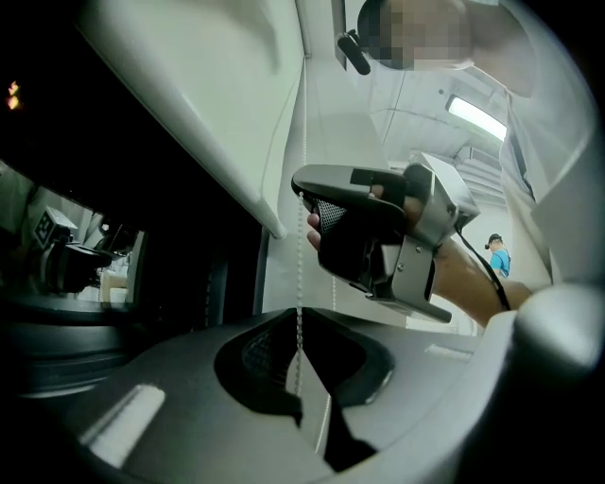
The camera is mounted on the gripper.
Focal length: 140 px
Query: the spot at (411, 227) vs the spot at (402, 166), which is further away
Result: the spot at (402, 166)
Query: the spot at (304, 285) vs the spot at (405, 198), which is further away
Result: the spot at (304, 285)
Query: the spot at (407, 184) vs the spot at (316, 215), which is further away
Result: the spot at (316, 215)
